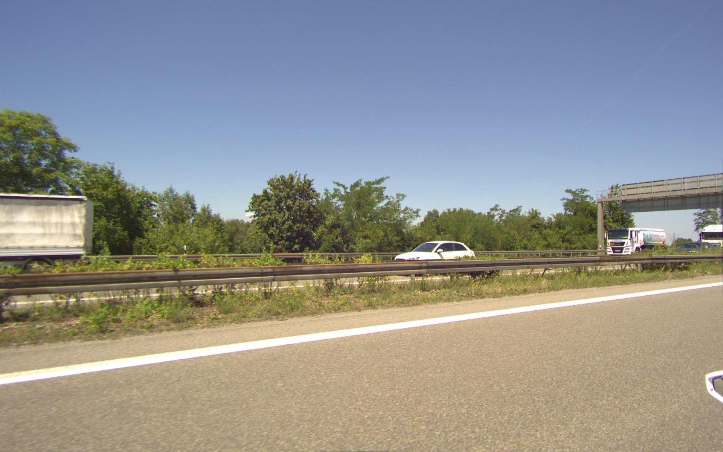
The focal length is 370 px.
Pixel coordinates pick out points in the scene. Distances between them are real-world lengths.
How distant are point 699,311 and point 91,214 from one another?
20.9m

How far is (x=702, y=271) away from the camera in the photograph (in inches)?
627

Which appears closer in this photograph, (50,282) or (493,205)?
(50,282)

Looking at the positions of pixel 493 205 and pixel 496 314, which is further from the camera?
pixel 493 205

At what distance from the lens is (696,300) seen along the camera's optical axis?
28.2ft

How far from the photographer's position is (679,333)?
565cm

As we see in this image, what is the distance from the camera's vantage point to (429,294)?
27.6 ft

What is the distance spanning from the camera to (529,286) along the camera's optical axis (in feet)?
33.1

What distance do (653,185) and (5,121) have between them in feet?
201

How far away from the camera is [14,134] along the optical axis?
23.6m

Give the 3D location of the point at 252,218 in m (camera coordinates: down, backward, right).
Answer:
(-0.83, -31.36, -9.48)

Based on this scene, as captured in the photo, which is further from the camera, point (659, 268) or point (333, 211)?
point (333, 211)

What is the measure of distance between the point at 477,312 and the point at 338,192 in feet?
98.2

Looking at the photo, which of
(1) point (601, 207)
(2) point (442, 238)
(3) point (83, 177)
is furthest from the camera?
(1) point (601, 207)

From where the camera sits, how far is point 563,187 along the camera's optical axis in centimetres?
5360

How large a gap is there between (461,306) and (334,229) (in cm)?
2331

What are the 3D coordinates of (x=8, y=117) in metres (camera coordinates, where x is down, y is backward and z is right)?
(-7.09, -24.59, -23.63)

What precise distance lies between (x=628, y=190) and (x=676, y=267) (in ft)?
120

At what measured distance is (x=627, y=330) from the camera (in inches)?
224

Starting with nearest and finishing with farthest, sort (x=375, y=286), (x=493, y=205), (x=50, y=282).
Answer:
(x=50, y=282), (x=375, y=286), (x=493, y=205)

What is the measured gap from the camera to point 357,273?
28.1ft

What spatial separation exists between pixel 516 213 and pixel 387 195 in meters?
23.5

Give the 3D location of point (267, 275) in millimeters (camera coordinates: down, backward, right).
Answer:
(895, -7446, -1943)
